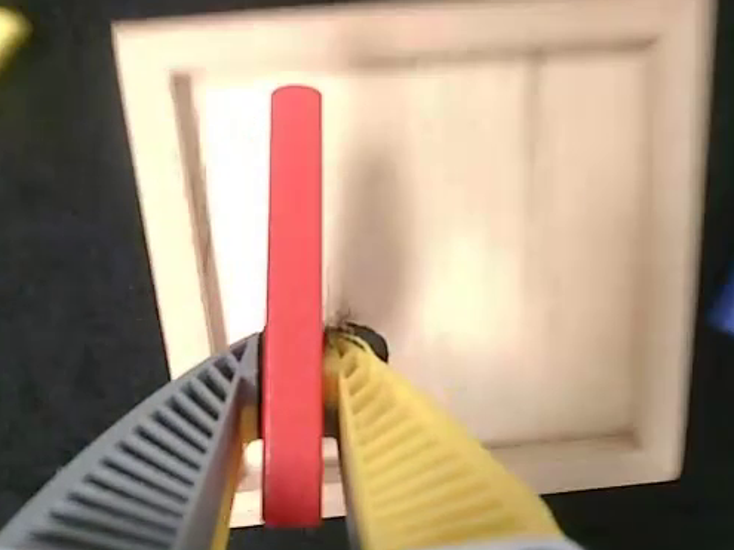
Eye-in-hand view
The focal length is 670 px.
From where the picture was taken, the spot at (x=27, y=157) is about 13.6 cm away.
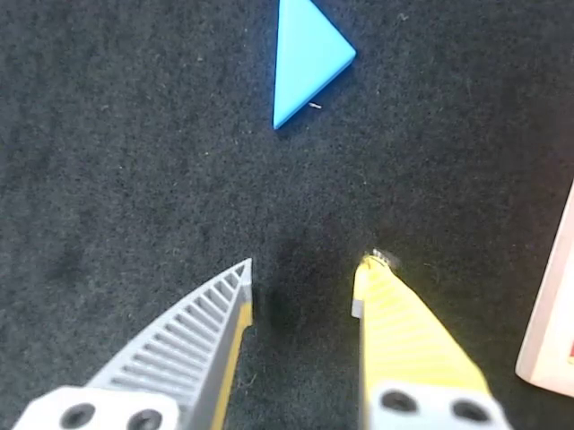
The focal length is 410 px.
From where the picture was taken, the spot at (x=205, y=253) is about 14.0 cm away.
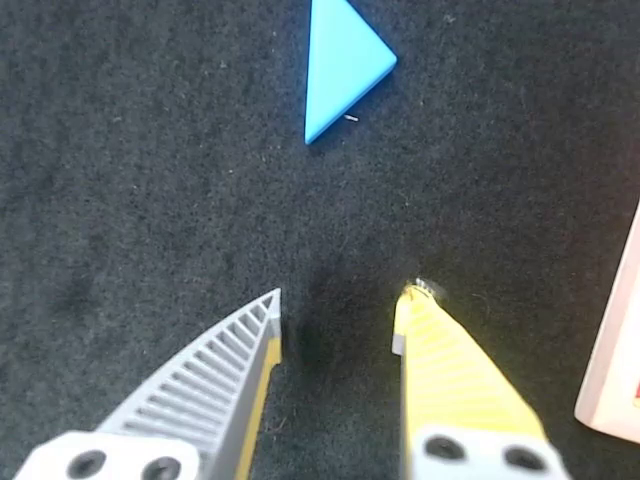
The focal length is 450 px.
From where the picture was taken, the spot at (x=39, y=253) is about 14.1 cm away.
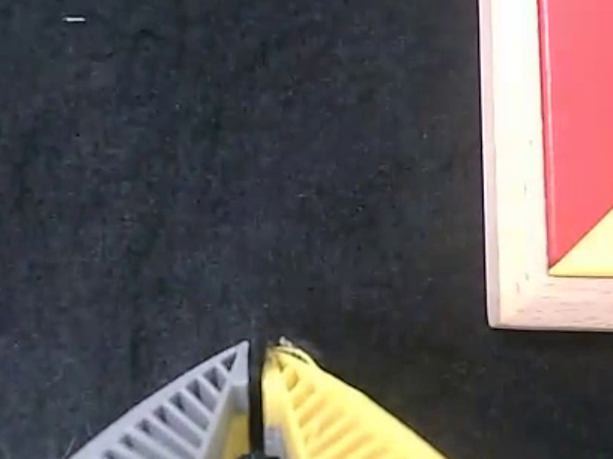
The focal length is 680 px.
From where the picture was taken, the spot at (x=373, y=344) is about 14.1 cm away.
